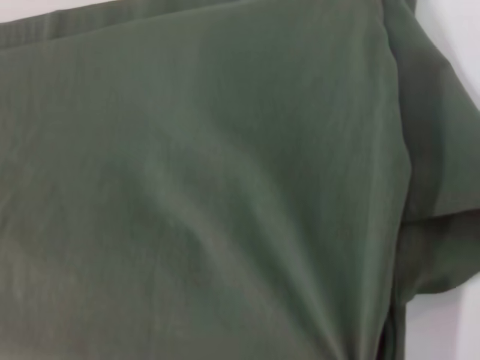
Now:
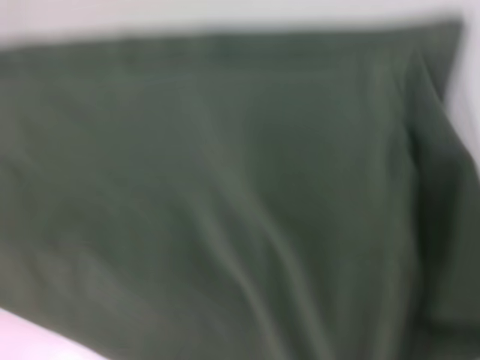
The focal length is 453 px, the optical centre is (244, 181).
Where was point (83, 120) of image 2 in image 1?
out of view
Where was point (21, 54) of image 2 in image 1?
out of view
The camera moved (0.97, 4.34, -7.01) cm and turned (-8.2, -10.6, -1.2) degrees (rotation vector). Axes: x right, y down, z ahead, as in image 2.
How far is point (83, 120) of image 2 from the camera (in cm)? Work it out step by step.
Match in image 1: out of view, so can't triangulate
Depth ~ 41.0 cm
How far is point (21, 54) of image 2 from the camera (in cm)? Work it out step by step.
Match in image 1: out of view, so can't triangulate
Depth ~ 47.5 cm
